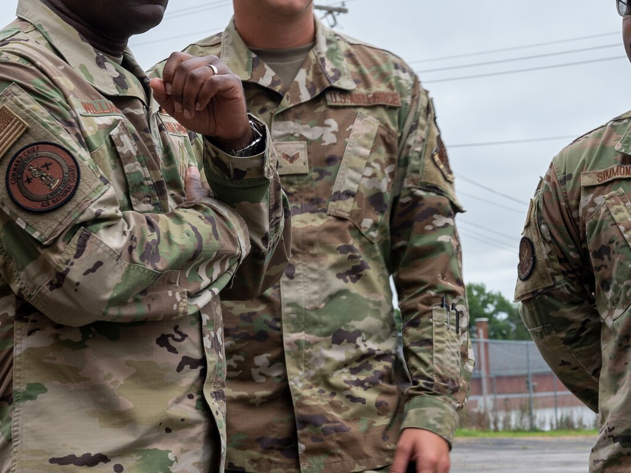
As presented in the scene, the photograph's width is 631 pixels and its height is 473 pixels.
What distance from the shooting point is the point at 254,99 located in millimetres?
3839

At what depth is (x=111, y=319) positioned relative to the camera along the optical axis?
2.72 metres

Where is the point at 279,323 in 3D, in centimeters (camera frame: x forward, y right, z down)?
(367, -10, 24)

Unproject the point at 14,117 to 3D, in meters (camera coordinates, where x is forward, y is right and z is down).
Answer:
(2.72, -0.61, -0.24)

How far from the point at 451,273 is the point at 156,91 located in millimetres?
1168

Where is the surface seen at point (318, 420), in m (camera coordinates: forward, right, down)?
(3.57, 0.01, 0.49)

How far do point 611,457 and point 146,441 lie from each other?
1733 millimetres

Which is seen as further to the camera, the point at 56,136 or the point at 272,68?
the point at 272,68

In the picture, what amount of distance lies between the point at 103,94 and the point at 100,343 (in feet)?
1.86

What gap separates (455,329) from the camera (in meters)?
3.72

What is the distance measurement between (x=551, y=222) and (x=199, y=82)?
187 centimetres

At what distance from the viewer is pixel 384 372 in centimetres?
369

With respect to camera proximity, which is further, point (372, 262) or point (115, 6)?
point (372, 262)

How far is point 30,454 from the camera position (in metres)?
2.72

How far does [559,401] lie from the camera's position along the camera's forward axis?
1549 inches

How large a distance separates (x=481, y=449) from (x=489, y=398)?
1198cm

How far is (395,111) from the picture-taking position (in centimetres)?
387

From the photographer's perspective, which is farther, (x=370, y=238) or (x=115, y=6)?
(x=370, y=238)

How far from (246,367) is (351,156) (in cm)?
66

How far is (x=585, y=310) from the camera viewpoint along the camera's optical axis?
14.5ft

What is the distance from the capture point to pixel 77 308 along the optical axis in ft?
8.80
